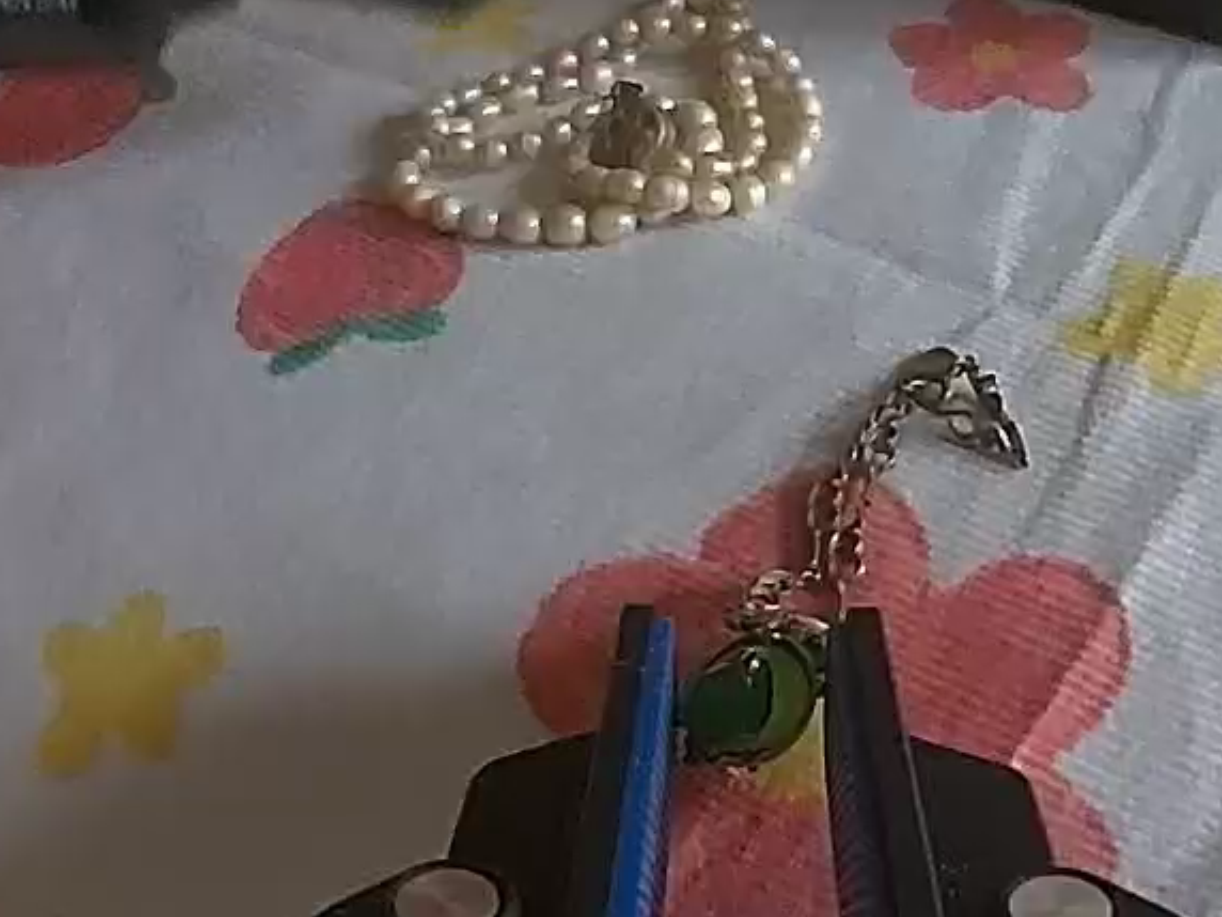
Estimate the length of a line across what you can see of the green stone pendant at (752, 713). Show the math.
True span ≈ 1.4 cm
Edges: (752, 633), (752, 764)
Span in the image = 764 - 633 = 131 px
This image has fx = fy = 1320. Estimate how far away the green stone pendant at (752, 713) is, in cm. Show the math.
Depth = focal length · true span / span in the image = 1320 · 1.4 / 131 = 14.1 cm
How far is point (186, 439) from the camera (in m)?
0.168
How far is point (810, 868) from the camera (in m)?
0.123
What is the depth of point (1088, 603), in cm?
14.1
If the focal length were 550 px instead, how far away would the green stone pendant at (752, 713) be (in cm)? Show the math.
Depth = focal length · true span / span in the image = 550 · 1.4 / 131 = 5.9 cm
